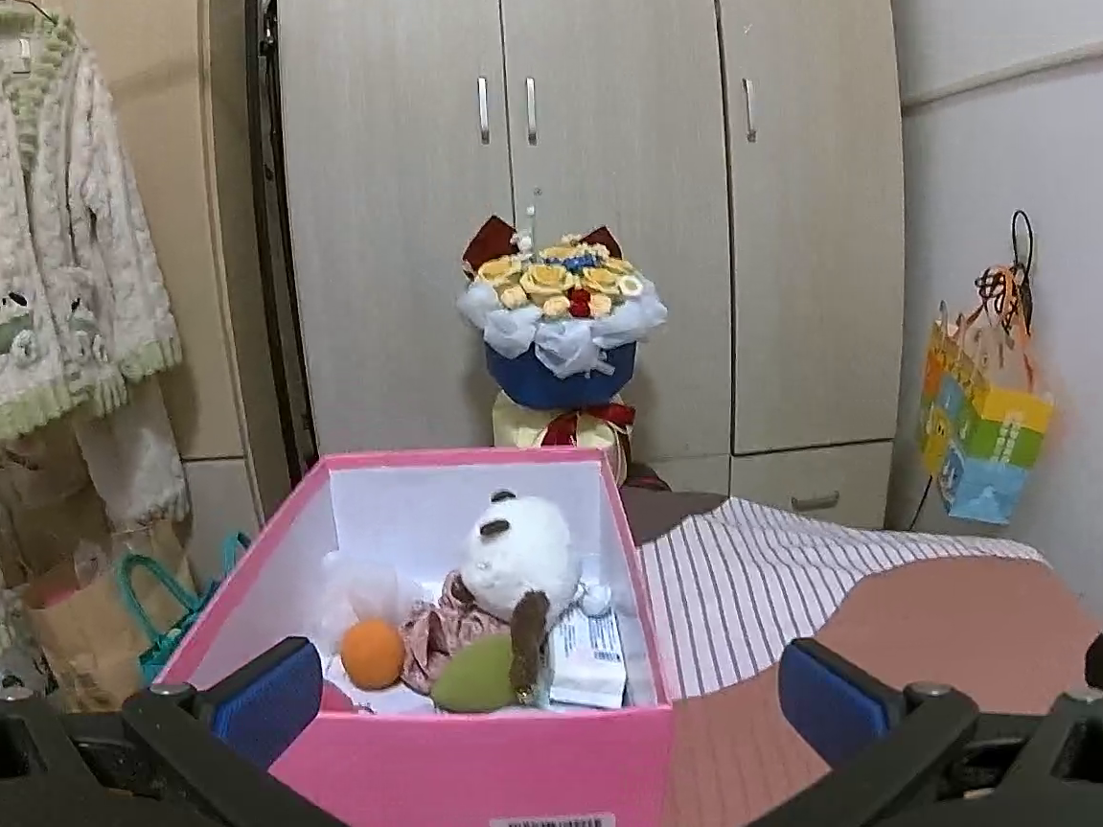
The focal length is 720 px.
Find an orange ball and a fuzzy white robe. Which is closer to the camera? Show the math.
Orange ball: pixel (370, 652), depth ≈ 41.2 cm
Fuzzy white robe: pixel (8, 271), depth ≈ 74.3 cm
Depths: 41.2 < 74.3
Answer: orange ball
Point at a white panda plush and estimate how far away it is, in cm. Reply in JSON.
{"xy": [522, 554], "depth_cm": 40.0}
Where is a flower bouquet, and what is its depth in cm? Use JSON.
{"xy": [560, 317], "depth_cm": 85.2}
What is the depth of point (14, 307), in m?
0.76
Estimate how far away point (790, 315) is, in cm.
115.4
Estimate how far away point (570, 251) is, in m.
0.91
